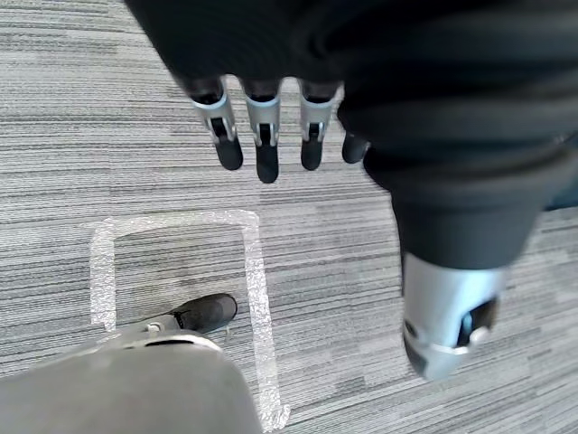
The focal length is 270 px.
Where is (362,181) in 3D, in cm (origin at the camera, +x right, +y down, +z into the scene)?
(16.2, -11.0, 67.4)

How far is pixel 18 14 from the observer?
0.53 meters

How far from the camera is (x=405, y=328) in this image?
0.273 feet

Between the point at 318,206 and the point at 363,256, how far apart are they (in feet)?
0.51

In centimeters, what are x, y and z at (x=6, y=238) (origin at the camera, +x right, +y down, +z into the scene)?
(-50.5, 2.2, 47.0)

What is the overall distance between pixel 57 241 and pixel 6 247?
0.08 meters

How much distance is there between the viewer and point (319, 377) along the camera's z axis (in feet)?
1.85

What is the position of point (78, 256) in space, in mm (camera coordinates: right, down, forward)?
(-395, 55, 493)

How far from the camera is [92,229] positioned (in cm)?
50.6

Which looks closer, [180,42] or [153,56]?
[180,42]

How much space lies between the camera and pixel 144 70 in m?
0.58

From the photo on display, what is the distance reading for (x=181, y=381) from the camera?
165 millimetres

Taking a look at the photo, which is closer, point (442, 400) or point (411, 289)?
point (411, 289)

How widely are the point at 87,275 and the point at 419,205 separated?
0.60m

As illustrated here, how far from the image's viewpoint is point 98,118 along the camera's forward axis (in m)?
0.54

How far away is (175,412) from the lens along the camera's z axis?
0.14 metres

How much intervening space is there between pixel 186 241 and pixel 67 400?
0.42 m

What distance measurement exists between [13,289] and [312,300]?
53.4 cm

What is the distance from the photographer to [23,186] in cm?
48.9

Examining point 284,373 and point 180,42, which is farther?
point 284,373

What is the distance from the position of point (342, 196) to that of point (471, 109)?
0.62 meters
